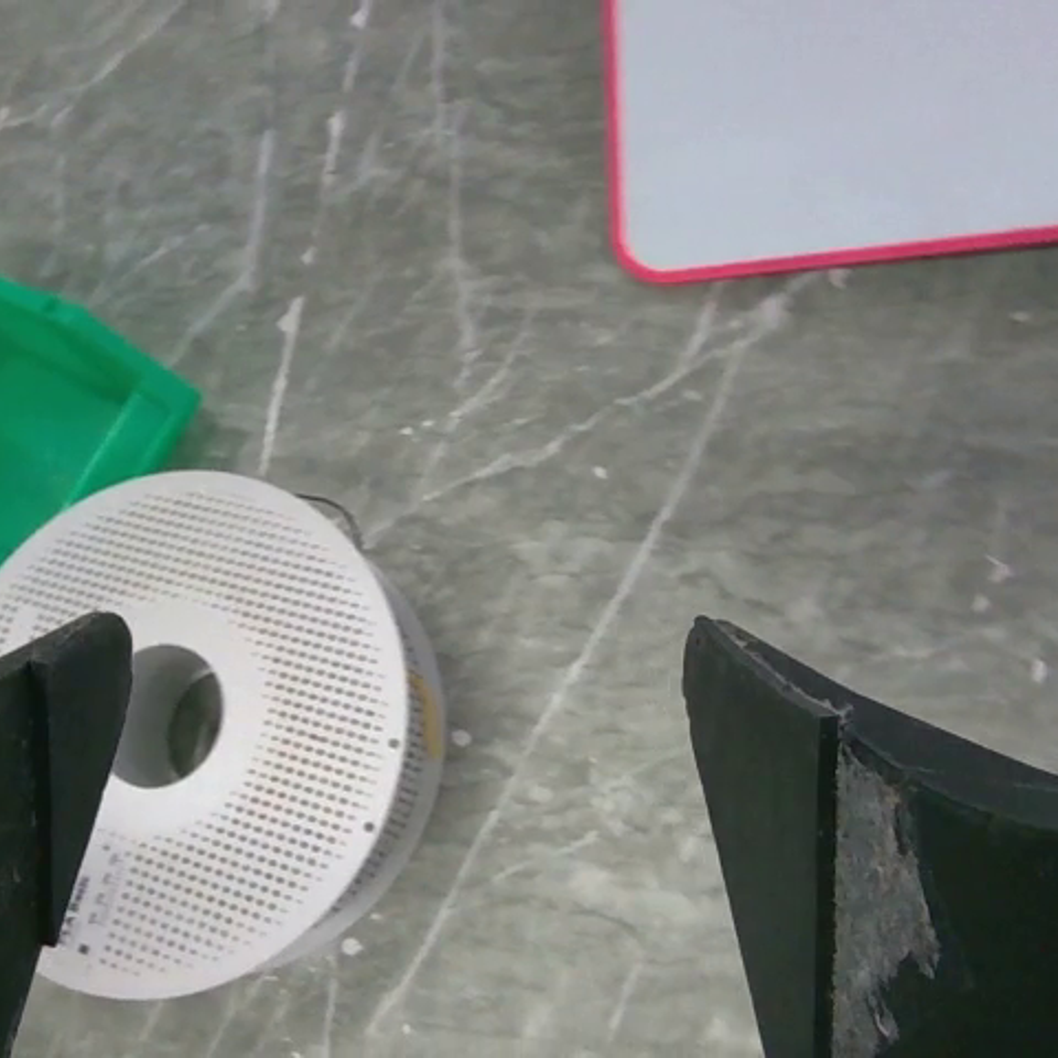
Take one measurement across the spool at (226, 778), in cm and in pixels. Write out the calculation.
Physical size ≈ 19.8 cm
Opposite edges: (133, 480), (284, 962)
Apparent size = √((284 - 133)² + (962 - 480)²) = 505 px
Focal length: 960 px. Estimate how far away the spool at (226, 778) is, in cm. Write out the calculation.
Distance = focal length · physical size / apparent size = 960 · 19.8 / 505 = 37.6 cm
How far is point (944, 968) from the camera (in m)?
0.072
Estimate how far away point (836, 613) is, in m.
0.389
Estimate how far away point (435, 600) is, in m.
0.427
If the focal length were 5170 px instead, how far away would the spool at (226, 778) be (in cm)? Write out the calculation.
Distance = focal length · physical size / apparent size = 5170 · 19.8 / 505 = 202.7 cm
